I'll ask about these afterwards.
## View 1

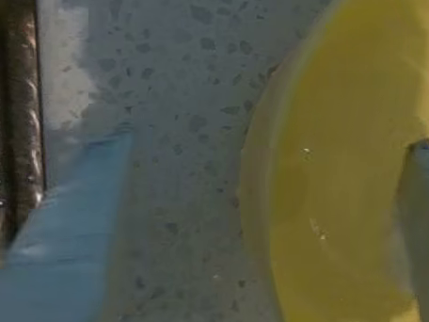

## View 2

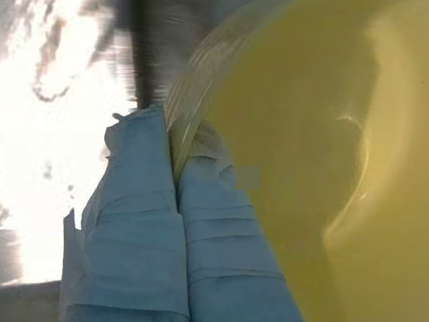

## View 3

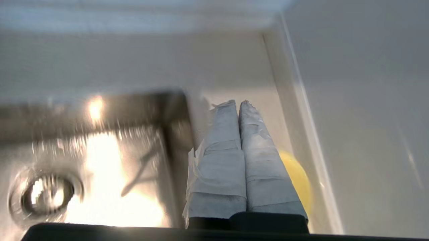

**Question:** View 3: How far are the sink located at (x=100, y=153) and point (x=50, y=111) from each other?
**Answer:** about 0.204 m

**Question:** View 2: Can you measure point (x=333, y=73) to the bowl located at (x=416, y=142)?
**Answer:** about 0.039 m

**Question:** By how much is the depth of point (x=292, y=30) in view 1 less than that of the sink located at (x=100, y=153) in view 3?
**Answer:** 0.298 m

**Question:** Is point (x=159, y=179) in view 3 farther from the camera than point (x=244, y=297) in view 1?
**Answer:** yep

